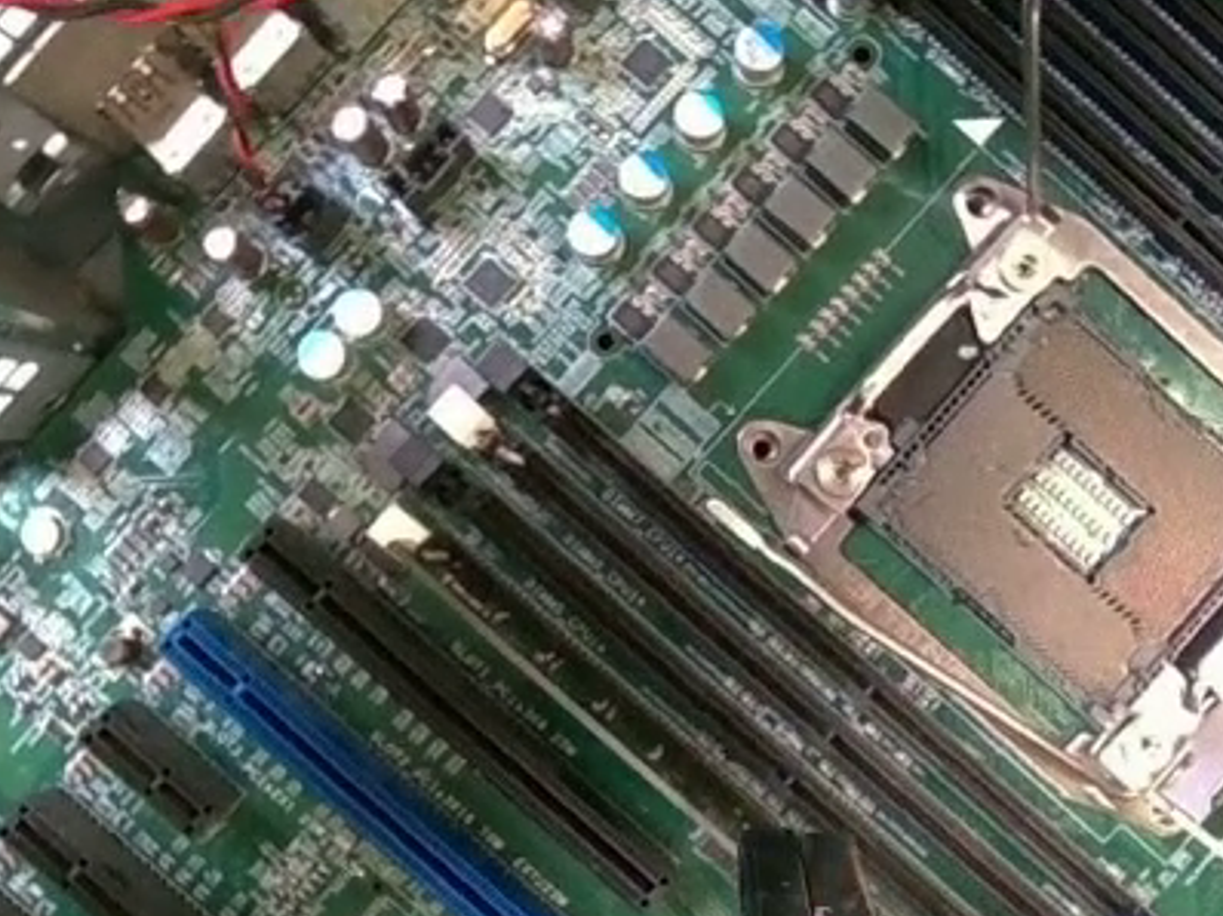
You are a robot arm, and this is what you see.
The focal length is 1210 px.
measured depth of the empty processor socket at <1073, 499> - 208 millimetres
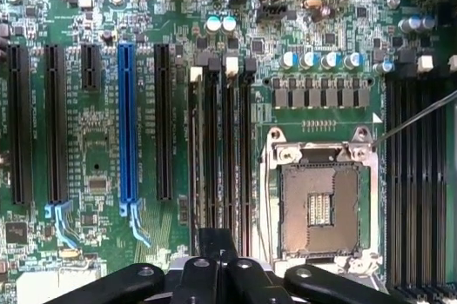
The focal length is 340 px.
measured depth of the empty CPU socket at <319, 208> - 211 millimetres
